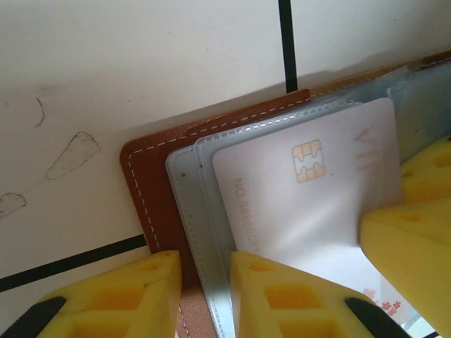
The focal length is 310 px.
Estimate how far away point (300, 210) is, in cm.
9.1
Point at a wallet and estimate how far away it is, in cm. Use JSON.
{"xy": [144, 154], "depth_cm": 8.3}
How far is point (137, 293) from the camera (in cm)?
7.0
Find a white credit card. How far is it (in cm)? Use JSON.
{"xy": [297, 185], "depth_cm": 8.9}
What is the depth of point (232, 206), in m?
0.087
